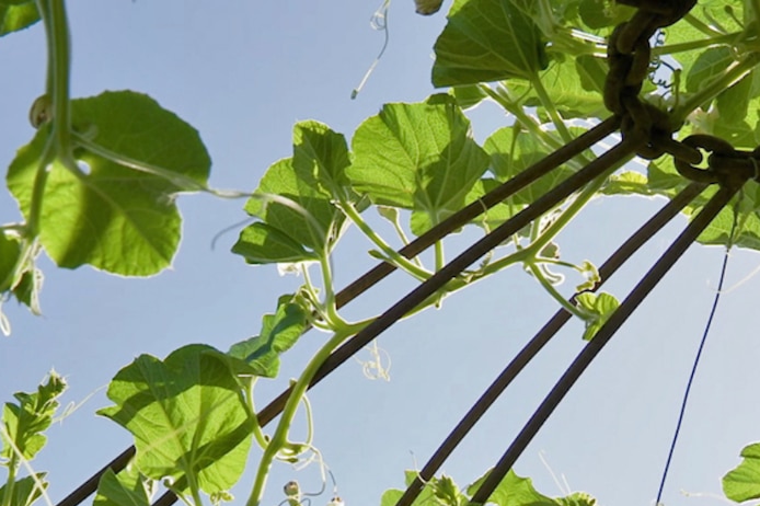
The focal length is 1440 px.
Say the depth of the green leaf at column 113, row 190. roughly 113.0 centimetres
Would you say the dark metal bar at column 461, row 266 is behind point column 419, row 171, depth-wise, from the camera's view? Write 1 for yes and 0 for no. 0
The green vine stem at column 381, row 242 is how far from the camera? roughly 155.7 centimetres
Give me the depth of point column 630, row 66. roughly 133.3 centimetres
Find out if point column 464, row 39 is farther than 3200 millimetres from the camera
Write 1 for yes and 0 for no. 0
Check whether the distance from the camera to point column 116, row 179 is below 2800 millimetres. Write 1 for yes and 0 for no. 1
